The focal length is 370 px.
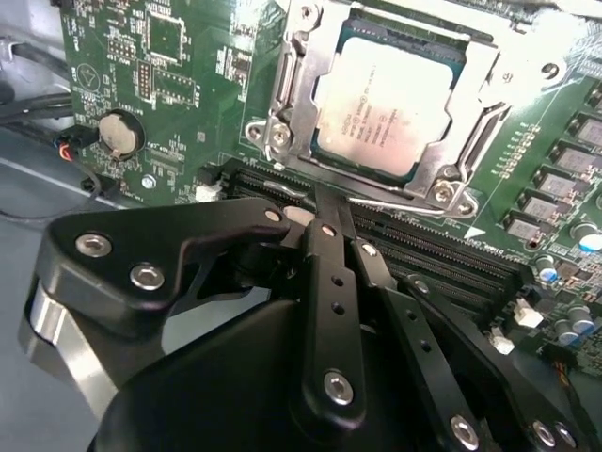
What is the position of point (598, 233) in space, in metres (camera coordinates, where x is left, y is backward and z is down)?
(-0.112, -0.138, 0.003)

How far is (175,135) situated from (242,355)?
135 mm

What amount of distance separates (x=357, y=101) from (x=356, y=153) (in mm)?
20

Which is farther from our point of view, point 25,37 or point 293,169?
point 25,37

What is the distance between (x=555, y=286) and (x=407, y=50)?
0.396ft

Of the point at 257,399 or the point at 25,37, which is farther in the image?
the point at 25,37

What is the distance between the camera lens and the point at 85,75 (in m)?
0.173

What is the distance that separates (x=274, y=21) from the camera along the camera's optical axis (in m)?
0.137

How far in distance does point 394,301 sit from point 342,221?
0.147ft

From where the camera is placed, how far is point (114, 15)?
153 millimetres

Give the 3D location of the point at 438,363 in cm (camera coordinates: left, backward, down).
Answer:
(-3.0, -8.0, 3.0)

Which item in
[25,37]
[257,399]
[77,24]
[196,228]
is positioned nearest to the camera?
[257,399]

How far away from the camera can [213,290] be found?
0.103 m

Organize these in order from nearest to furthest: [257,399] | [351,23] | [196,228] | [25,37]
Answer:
[257,399] → [196,228] → [351,23] → [25,37]

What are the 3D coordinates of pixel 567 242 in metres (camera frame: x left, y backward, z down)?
(-0.109, -0.150, 0.007)

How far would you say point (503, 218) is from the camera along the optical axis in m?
0.152

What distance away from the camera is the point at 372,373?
79mm

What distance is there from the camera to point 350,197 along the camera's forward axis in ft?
0.545

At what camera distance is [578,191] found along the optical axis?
138 millimetres

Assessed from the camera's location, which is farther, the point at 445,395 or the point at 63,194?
the point at 63,194

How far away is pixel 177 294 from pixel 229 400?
0.073 ft

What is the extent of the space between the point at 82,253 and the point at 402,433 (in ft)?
0.221

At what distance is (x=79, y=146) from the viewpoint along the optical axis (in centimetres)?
18.0
